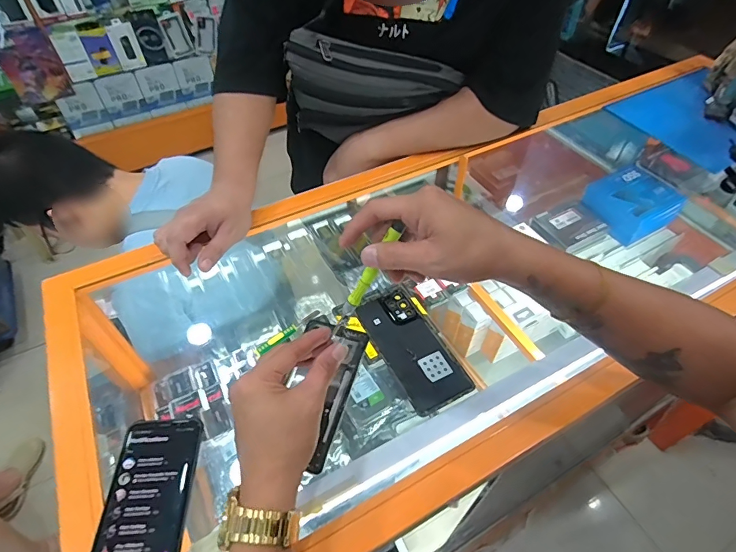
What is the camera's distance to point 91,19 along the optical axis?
1.90 meters

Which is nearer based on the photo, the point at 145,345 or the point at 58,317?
the point at 58,317

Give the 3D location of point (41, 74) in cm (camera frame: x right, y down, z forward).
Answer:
(-144.8, -89.3, 192.3)

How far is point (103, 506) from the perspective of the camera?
1.261ft

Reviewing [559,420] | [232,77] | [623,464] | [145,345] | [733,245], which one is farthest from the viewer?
[623,464]

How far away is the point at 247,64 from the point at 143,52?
6.053 feet

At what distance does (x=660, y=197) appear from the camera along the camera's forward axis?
0.91m

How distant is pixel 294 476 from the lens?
32.7 cm

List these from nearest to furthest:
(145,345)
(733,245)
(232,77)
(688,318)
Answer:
1. (688,318)
2. (232,77)
3. (145,345)
4. (733,245)

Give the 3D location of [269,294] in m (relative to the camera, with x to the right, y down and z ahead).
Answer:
(-0.196, 0.036, 0.857)

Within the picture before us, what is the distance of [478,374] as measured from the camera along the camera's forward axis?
3.413 ft

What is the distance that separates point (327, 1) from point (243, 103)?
0.21 metres

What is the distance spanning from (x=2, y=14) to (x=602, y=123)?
7.418 ft

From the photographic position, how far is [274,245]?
3.154 feet

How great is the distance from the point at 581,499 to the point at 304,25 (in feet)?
5.06

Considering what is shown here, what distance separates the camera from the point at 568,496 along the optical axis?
55.08 inches

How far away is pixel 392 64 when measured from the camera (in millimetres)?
646

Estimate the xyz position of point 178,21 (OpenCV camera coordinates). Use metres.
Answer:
(-0.893, -1.202, 2.043)

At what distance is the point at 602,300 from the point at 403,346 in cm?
21.4

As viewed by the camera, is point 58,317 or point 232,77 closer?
point 58,317

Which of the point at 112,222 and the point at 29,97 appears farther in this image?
the point at 29,97

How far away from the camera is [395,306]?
0.52m

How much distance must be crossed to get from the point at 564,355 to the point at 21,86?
2.46 metres
